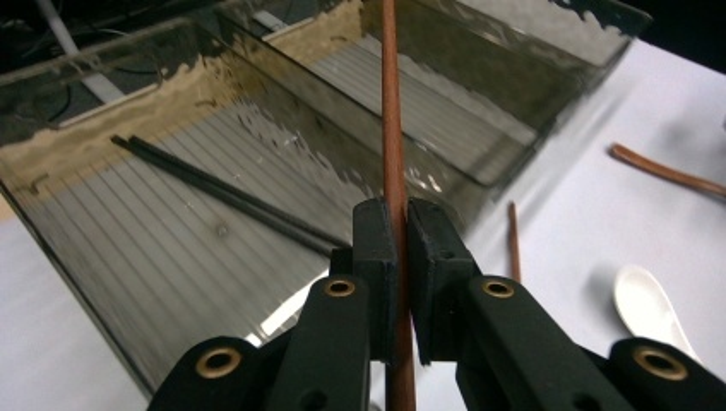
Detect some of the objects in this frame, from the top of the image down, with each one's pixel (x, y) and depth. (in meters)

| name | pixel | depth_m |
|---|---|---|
| black chopstick | [281, 221] | 0.265 |
| clear plastic tray | [161, 266] | 0.239 |
| white spoon | [644, 307] | 0.243 |

